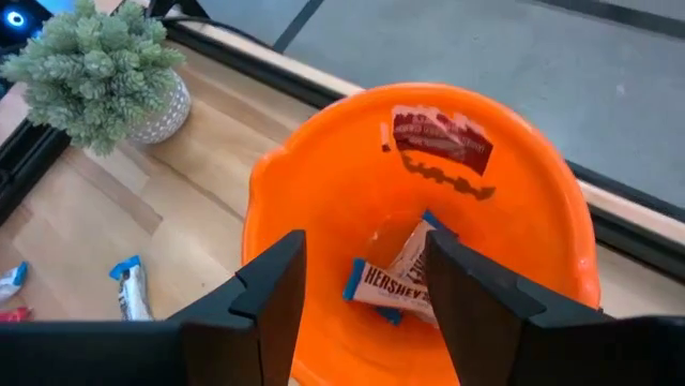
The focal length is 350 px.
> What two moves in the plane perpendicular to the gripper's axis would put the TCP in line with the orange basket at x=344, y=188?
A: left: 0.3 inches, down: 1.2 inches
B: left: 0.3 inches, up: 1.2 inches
A
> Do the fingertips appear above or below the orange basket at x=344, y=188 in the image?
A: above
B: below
B
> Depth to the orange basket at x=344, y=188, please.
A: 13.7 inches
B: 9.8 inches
B
